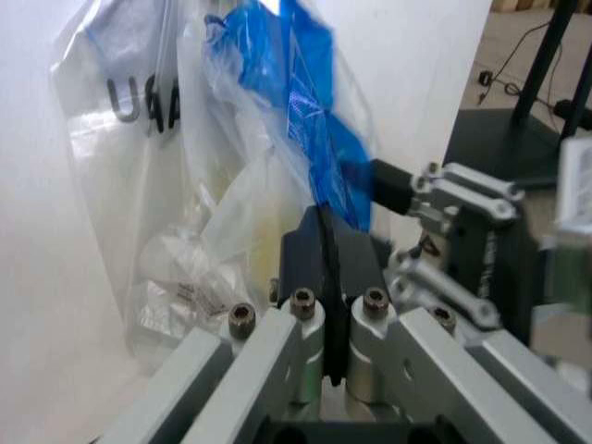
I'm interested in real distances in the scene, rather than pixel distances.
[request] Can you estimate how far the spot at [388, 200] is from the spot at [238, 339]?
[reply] Around 149 millimeters.
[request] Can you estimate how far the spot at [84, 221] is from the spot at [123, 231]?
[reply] Around 50 millimeters.
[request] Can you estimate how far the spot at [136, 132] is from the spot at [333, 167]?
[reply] Around 219 millimeters.
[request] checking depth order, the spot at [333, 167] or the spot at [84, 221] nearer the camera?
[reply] The spot at [333, 167].
